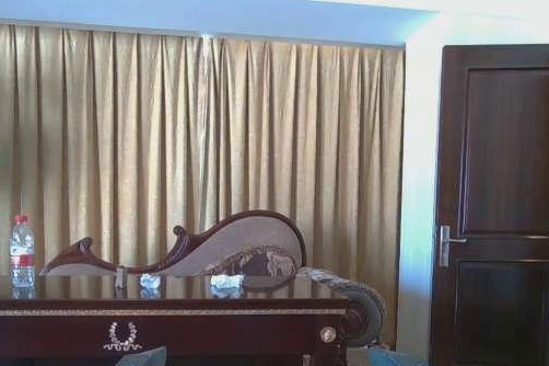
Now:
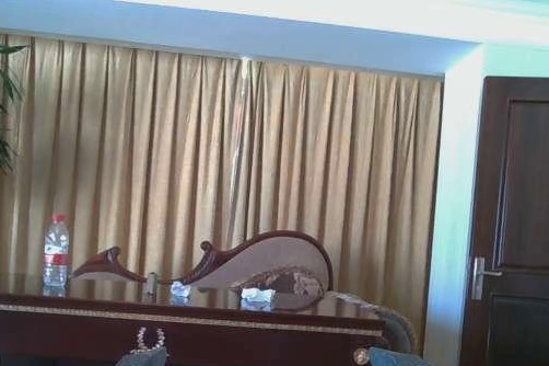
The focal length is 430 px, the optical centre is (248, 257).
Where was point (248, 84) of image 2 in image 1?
[211, 63]
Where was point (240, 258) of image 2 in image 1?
[213, 240]
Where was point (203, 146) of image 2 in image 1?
[170, 129]
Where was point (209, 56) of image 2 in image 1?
[169, 35]
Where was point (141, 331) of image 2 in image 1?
[113, 326]
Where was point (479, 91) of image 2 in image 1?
[439, 60]
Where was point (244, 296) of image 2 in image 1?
[213, 283]
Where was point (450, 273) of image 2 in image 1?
[418, 242]
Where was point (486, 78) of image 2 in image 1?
[444, 47]
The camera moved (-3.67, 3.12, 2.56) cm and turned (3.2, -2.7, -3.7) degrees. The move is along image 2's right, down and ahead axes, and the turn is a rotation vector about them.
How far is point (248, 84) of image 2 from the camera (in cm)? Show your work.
In image 1: (211, 63)
Lens distortion: small
Without the rotation = (211, 63) rotated by (-3.2, 2.7, 3.7) degrees = (243, 90)
Disparity in y = 90 - 84 = 6 px, too small to triangulate
Estimated depth ≈ 317.6 cm
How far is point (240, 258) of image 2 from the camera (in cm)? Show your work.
In image 1: (213, 240)
Lens distortion: small
Without the rotation = (213, 240) rotated by (-3.2, 2.7, 3.7) degrees = (234, 262)
Disparity in x = 234 - 240 = -6 px, too small to triangulate
Estimated depth ≈ 266.6 cm
